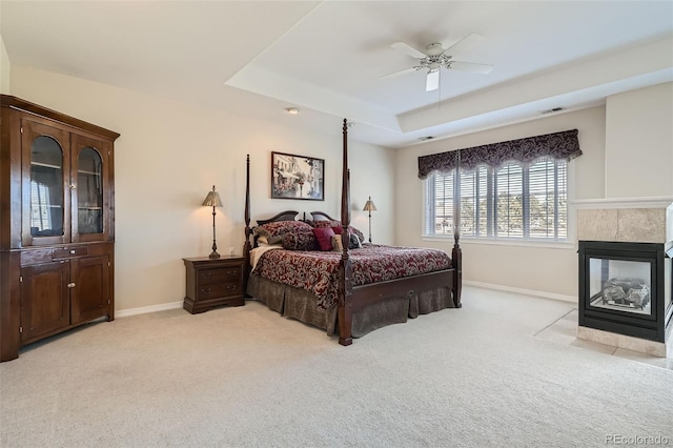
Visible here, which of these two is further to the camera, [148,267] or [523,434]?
[148,267]

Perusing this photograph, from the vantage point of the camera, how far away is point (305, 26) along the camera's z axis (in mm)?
3061

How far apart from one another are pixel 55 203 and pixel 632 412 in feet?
15.4

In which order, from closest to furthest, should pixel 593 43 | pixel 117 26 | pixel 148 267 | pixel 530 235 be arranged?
pixel 117 26 → pixel 593 43 → pixel 148 267 → pixel 530 235

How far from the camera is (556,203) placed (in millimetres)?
4879

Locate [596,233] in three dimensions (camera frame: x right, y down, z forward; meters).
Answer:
(2.48, 0.10, 3.16)

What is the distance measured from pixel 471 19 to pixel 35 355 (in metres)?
4.71

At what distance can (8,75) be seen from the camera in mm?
3230

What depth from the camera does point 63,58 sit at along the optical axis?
3.19 metres

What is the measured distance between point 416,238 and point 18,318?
583 centimetres

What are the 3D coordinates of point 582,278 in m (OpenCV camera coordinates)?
(2.42, 0.53, 3.28)

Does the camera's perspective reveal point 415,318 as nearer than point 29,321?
No

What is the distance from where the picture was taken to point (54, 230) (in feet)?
10.0

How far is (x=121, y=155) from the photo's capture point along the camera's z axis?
389 cm

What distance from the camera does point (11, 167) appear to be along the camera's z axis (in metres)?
2.67

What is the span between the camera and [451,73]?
13.2 feet

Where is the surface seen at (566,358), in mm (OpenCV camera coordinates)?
(1913, 1116, 2768)

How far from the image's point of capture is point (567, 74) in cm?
393

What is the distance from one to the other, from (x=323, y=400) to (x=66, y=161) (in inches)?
126

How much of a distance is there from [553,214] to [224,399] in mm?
4978

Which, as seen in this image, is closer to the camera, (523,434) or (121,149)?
(523,434)

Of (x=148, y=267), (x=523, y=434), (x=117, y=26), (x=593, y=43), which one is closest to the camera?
(x=523, y=434)

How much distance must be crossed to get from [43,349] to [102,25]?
278 cm
